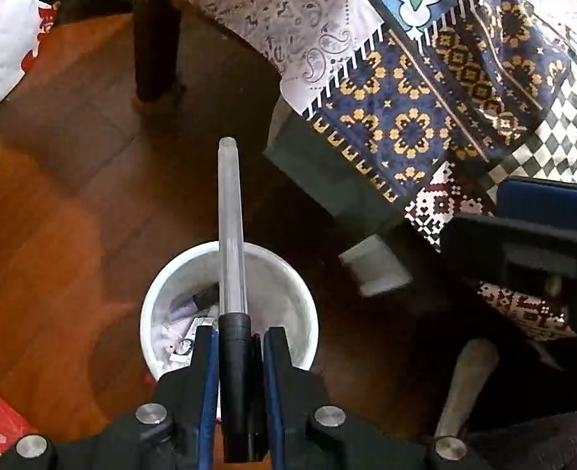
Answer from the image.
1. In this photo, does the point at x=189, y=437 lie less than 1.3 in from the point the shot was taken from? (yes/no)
No
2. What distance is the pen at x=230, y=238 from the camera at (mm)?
137 mm, roughly.
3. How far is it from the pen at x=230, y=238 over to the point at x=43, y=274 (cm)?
Around 51.1 cm.
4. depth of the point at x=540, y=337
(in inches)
Around 14.8 in.
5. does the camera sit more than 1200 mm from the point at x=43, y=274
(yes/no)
No
